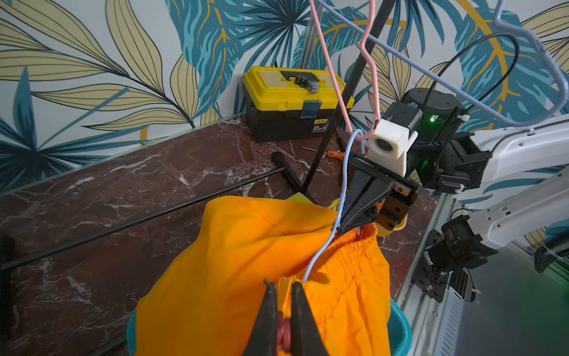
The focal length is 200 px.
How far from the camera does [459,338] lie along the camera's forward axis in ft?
1.40

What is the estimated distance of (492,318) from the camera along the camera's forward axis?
1.538 ft

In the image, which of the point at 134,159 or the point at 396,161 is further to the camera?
the point at 134,159

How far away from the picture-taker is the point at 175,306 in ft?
0.76

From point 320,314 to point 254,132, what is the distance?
0.57 metres

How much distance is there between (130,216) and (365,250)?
0.48m

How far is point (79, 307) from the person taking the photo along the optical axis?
0.33m

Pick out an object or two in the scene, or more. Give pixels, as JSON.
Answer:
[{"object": "small label", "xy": [320, 125]}]

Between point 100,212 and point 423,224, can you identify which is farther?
point 423,224

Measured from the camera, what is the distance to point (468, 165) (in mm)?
287

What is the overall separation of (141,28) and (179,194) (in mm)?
359

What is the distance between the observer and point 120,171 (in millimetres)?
500

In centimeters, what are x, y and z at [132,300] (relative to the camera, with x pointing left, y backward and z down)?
(26.5, -34.8, 20.3)

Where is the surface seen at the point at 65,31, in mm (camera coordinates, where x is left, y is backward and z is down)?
(403, -366, -251)

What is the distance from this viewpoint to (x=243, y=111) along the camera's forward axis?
801mm

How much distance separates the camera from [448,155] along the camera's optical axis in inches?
11.59

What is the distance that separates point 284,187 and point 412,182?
0.38 meters

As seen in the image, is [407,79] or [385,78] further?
[385,78]
